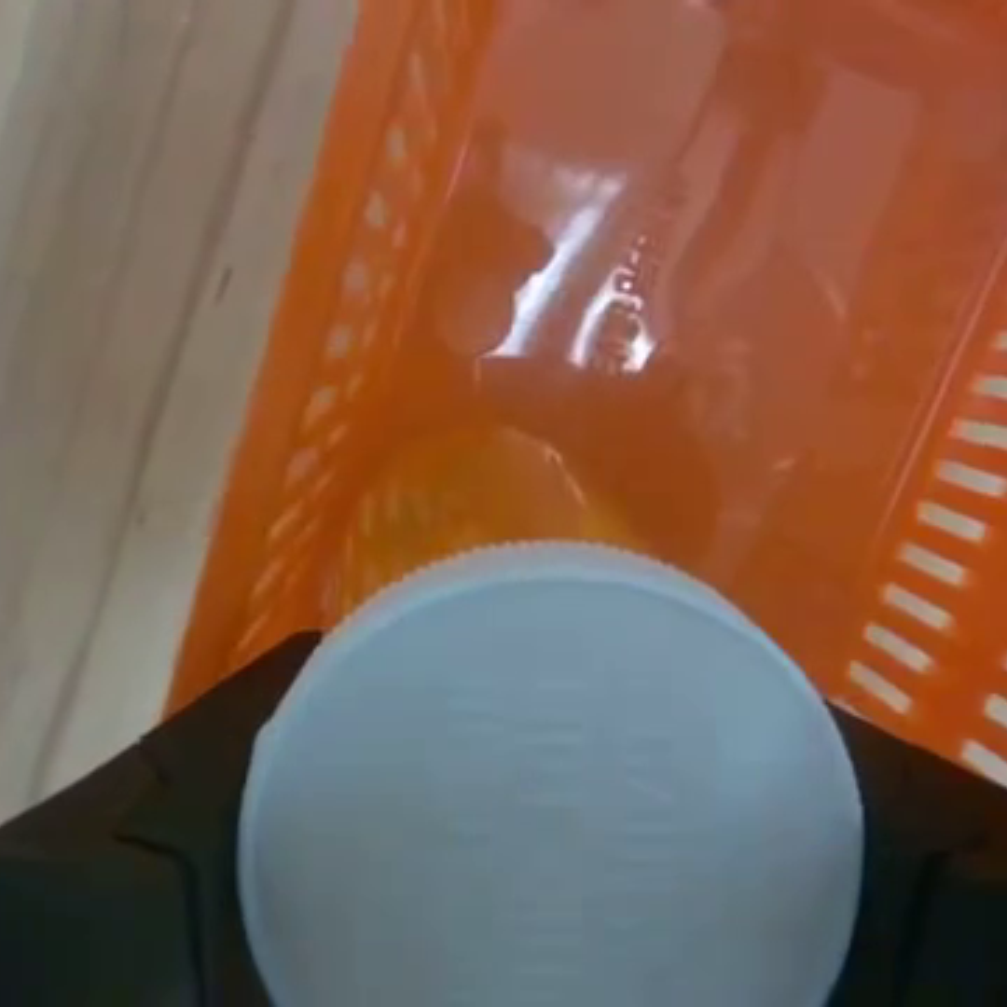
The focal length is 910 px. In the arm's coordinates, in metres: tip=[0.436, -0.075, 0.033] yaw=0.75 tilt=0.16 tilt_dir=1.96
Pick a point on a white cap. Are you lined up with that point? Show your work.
White cap: at (555, 809)
Going straight down, the gripper lands at: (494, 663)
Error right in the picture ~ -0.003 m
Error up in the picture ~ 0.007 m (measured parallel to the ground, though from here the point appears below the landing spot)
Picture right, in the arm's axes = (cos(yaw), sin(yaw)) = (cos(0.75), sin(0.75)) = (0.732, 0.682)
Picture up, in the arm's axes = (-sin(yaw), cos(yaw)) = (-0.682, 0.732)
Move = error right * picture right + error up * picture up = -0.003 * (0.732, 0.682) + 0.007 * (-0.682, 0.732) = (-0.007, 0.003) m
Target = tip + move = (0.436, -0.075) + (-0.007, 0.003) = (0.429, -0.072) m
Distance to move = sqrt((-0.007)**2 + 0.003**2) = 0.008 m
Lined up (within 0.02 m)? 0.008 < 0.02, so yes
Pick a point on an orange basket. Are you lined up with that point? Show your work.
Orange basket: at (840, 255)
Going straight down, the gripper lands at: (494, 663)
Error right in the picture ~ 0.058 m
Error up in the picture ~ 0.050 m
Picture right, in the arm's axes = (cos(yaw), sin(yaw)) = (cos(0.75), sin(0.75)) = (0.732, 0.682)
Picture up, in the arm's axes = (-sin(yaw), cos(yaw)) = (-0.682, 0.732)
Move = error right * picture right + error up * picture up = 0.058 * (0.732, 0.682) + 0.050 * (-0.682, 0.732) = (0.008, 0.076) m
Target = tip + move = (0.436, -0.075) + (0.008, 0.076) = (0.444, 0.001) m
Distance to move = sqrt(0.008**2 + 0.076**2) = 0.076 m
Lined up (within 0.02 m)? 0.076 >= 0.02, so no
